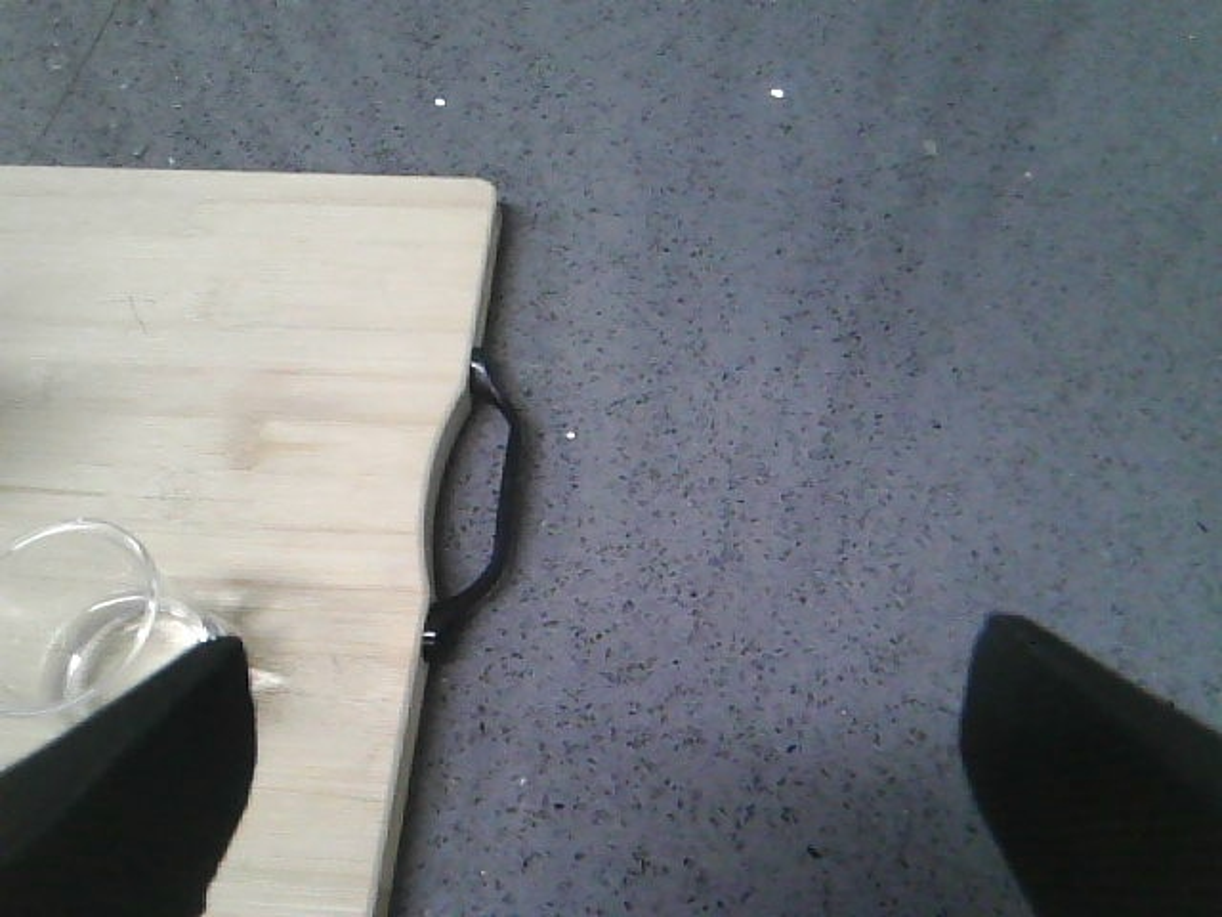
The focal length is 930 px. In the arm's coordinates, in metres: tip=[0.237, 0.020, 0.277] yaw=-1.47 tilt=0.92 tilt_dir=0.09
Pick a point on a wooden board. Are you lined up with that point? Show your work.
Wooden board: pixel (235, 352)
Spot straight below the gripper: (623, 878)
Gap right in the picture ≈ -0.131 m
Gap up in the picture ≈ 0.172 m
Picture right, in the arm's axes = (cos(yaw), sin(yaw)) = (cos(-1.47), sin(-1.47)) = (0.101, -0.995)
Picture up, in the arm's axes = (-sin(yaw), cos(yaw)) = (0.995, 0.101)
Move = gap right × picture right + gap up × picture up = -0.131 × (0.101, -0.995) + 0.172 × (0.995, 0.101) = (0.158, 0.148) m
New position = tip + move = (0.237, 0.020) + (0.158, 0.148) = (0.395, 0.168) m
Length of the move = √(0.158² + 0.148²) = 0.216 m
Lined up (within 0.02 m)? 0.216 ≥ 0.02, so no
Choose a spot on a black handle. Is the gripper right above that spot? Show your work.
Black handle: pixel (447, 612)
Spot straight below the gripper: (623, 878)
Gap right in the picture ≈ -0.051 m
Gap up in the picture ≈ 0.073 m
Picture right, in the arm's axes = (cos(yaw), sin(yaw)) = (cos(-1.47), sin(-1.47)) = (0.101, -0.995)
Picture up, in the arm's axes = (-sin(yaw), cos(yaw)) = (0.995, 0.101)
Move = gap right × picture right + gap up × picture up = -0.051 × (0.101, -0.995) + 0.073 × (0.995, 0.101) = (0.067, 0.058) m
New position = tip + move = (0.237, 0.020) + (0.067, 0.058) = (0.304, 0.078) m
Length of the move = √(0.067² + 0.058²) = 0.089 m
Lined up (within 0.02 m)? 0.089 ≥ 0.02, so no
